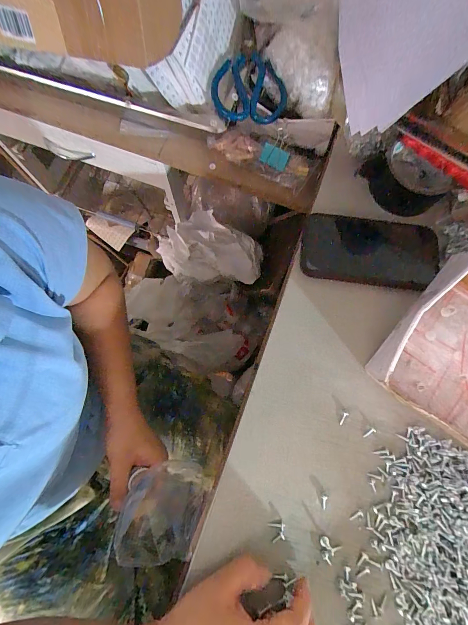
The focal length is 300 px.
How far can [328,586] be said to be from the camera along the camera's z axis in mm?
288

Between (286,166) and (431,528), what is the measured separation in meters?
0.474

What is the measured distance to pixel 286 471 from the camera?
1.025 feet

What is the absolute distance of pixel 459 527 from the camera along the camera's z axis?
288mm

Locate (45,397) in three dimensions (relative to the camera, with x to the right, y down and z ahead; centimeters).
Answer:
(-17.2, 7.8, 27.9)

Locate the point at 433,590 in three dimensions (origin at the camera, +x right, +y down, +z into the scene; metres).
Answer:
(0.183, 0.256, 0.281)

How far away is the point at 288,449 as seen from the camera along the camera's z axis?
12.57 inches

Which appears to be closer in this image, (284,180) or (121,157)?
(284,180)

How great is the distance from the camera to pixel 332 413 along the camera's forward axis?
1.081 ft

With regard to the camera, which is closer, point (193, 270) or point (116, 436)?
point (116, 436)

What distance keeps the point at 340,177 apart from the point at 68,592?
67.3 cm

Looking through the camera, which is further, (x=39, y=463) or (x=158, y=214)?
(x=158, y=214)

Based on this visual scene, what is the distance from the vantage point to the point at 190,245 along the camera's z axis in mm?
679

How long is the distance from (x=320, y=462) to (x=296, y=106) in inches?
18.58

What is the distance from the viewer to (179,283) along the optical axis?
2.420 ft

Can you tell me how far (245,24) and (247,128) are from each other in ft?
0.447

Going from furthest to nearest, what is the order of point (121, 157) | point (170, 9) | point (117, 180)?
point (117, 180), point (121, 157), point (170, 9)

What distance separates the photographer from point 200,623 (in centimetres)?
24.3

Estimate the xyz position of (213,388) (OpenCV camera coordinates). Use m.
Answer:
(-0.036, 0.134, 0.536)

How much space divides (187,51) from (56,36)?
159 mm

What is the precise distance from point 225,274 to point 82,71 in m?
0.420

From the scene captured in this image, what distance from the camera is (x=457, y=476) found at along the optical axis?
0.308m

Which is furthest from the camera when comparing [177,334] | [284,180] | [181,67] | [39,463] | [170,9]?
[177,334]
